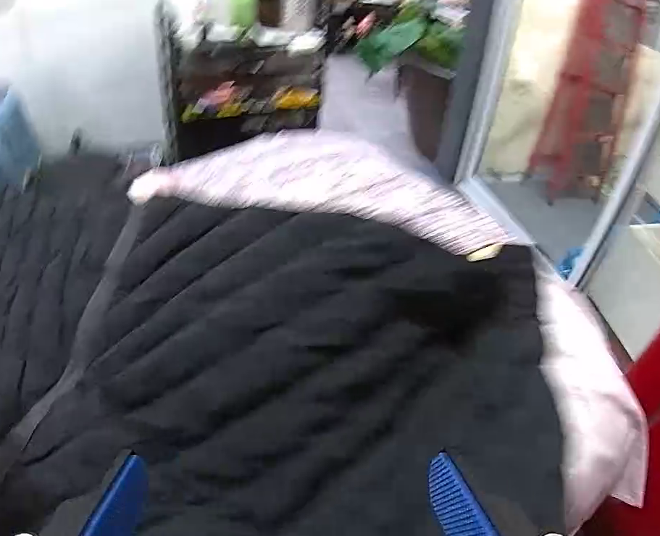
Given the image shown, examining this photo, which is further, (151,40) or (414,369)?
(151,40)

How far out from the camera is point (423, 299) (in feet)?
0.687

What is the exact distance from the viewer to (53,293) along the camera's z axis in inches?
9.70

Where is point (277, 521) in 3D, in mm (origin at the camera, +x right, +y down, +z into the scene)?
(-19, 99, 151)

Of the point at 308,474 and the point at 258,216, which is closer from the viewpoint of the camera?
the point at 308,474

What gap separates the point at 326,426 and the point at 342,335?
0.139 ft

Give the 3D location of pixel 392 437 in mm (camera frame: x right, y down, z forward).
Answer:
(28, 74, 182)

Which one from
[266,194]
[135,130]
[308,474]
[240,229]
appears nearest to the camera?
[308,474]

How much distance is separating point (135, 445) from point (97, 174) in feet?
3.941

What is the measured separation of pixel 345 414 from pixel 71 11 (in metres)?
1.535

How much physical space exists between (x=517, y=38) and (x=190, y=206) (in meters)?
2.010

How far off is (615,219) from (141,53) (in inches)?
66.82

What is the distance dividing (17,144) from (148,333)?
138.4cm

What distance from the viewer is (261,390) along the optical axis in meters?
0.191

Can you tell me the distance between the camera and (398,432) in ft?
0.605

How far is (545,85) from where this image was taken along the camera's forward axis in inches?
74.75

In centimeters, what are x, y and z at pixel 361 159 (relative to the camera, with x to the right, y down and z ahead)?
(4.7, -15.9, 63.2)

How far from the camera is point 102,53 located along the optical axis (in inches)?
48.68

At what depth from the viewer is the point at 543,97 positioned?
6.421 ft

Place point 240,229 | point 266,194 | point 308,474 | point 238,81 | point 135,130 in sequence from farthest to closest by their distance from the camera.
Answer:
point 135,130, point 238,81, point 266,194, point 240,229, point 308,474

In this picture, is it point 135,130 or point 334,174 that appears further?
point 135,130

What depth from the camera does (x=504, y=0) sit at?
1.545 metres

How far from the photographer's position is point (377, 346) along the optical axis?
0.203 meters
